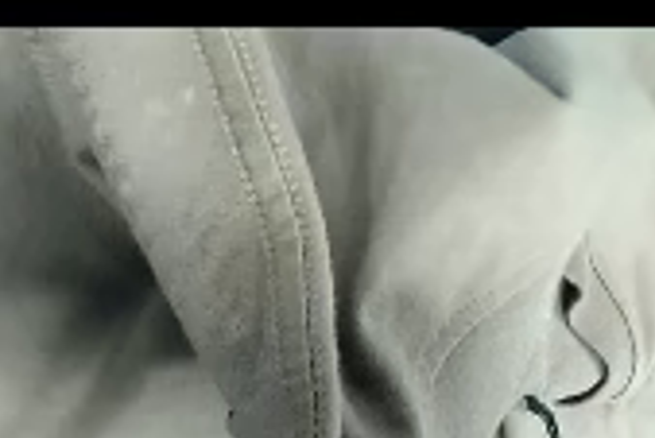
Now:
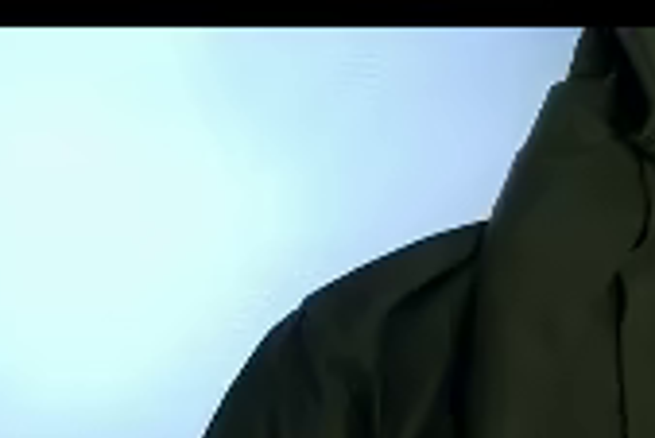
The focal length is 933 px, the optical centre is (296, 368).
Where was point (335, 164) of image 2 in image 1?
out of view
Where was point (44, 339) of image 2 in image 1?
out of view
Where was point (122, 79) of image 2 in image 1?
out of view
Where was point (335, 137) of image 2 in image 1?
out of view
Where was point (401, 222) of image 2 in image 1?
out of view
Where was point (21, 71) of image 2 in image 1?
out of view
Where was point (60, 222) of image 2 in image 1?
out of view
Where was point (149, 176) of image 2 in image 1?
out of view
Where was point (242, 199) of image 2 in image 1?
out of view
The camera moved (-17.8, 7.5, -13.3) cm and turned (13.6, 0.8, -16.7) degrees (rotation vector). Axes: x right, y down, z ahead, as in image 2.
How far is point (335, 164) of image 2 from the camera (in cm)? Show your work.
In image 1: out of view, so can't triangulate
Depth ≈ 33.2 cm
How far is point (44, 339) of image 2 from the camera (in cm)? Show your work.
In image 1: out of view, so can't triangulate
Depth ≈ 30.9 cm
